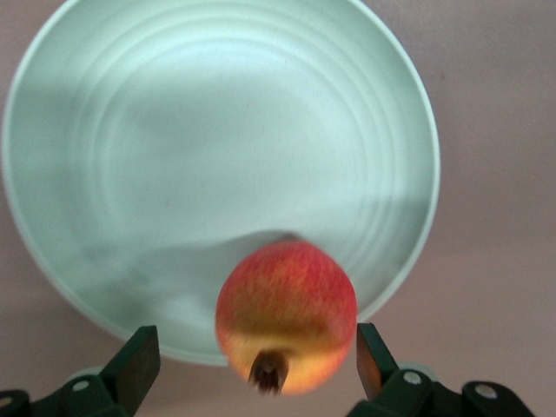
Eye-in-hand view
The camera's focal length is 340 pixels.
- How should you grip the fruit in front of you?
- Close the jaws gently around its sides so that it isn't bruised or dropped.
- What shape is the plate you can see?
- The plate is round.
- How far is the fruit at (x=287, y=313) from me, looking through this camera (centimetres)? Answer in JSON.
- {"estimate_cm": 15.4}
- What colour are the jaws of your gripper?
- They are black.
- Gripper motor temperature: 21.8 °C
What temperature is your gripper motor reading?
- 21.8 °C
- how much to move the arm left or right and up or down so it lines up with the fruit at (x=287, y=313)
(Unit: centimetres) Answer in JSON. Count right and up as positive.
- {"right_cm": 1.4, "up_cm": 1.3}
